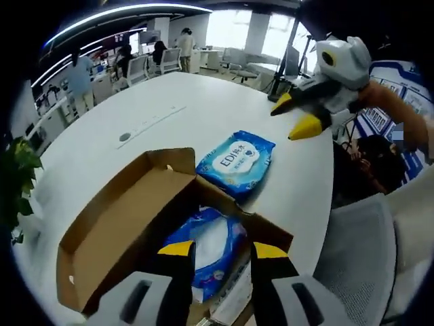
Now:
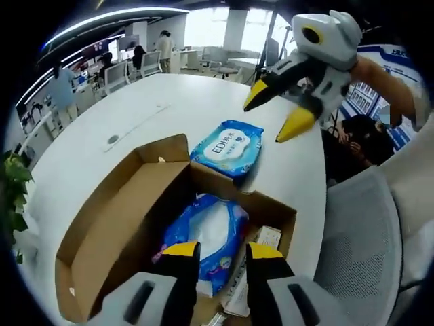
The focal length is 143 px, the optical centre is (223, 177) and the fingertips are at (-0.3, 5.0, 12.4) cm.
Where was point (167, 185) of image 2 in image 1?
[172, 197]
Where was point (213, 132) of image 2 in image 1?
[224, 143]
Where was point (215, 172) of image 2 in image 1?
[219, 190]
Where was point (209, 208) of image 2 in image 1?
[210, 222]
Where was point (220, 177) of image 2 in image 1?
[223, 196]
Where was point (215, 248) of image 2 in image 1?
[211, 261]
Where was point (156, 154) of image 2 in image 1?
[165, 162]
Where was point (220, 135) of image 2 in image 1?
[230, 147]
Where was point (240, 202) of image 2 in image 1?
[240, 220]
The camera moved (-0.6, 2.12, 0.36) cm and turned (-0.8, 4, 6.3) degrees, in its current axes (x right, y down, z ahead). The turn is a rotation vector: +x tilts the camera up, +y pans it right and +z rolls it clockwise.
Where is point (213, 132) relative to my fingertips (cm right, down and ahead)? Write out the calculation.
In image 1: (224, 143)
Lens distortion: small
Corrected for the turn = (224, 143) rotated by (0.8, -4, -6.3) degrees = (210, 141)
Shift in y = 141 - 132 = 9 px, too small to triangulate
Depth by eye ≈ 30.6 cm
Right of the camera ≈ -2.2 cm
Down from the camera ≈ -9.9 cm
From the fingertips = (right, down, depth) - fingertips = (-2.2, -9.9, 30.6) - (-0.3, 5.0, 12.4) = (-1.9, -14.9, 18.2) cm
Would closing now pinch that exact spot? no
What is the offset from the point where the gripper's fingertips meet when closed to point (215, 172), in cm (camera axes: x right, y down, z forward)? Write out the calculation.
In image 1: (219, 190)
Lens distortion: small
Corrected for the turn = (219, 190) rotated by (0.8, -4, -6.3) degrees = (210, 189)
Shift in y = 189 - 172 = 17 px
Pixels from centre = 189 - 177 = 12 px
Depth = (focal length * move down - pixels from centre * move ahead) / shift = (143 * 2.12 - 12 * 0.36) / 17 = (303.16 - 4.32) / 17 = 298.84 / 17 = 17.6 cm
Right of the camera = (x - centre x) * depth / focal length = (215 - 223) * 17.6 / 143 = -1.0 cm
Down from the camera = (y - centre y) * depth / focal length = (172 - 177) * 17.6 / 143 = -0.6 cm
From the fingertips = (right, down, depth) - fingertips = (-1.0, -0.6, 17.6) - (-0.3, 5.0, 12.4) = (-0.7, -5.6, 5.2) cm
Would closing now pinch that exact spot? no
